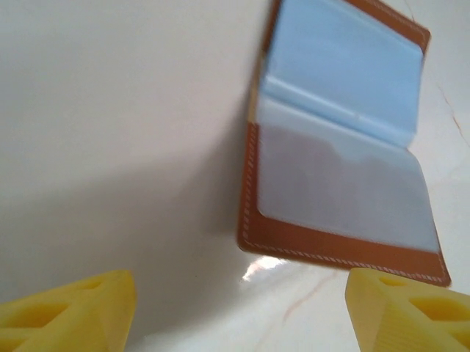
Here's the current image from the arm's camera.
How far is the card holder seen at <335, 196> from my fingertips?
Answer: About 6.2 centimeters from the card holder seen at <335, 196>.
